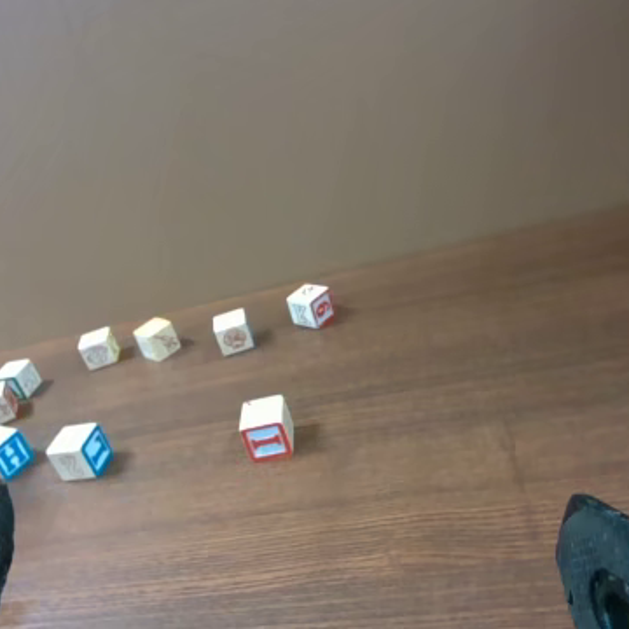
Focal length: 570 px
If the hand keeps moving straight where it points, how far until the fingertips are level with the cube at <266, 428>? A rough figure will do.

about 24 cm

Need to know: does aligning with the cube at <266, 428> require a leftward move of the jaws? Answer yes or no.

yes

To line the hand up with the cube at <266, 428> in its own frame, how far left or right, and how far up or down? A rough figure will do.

1 cm left; 15 cm down

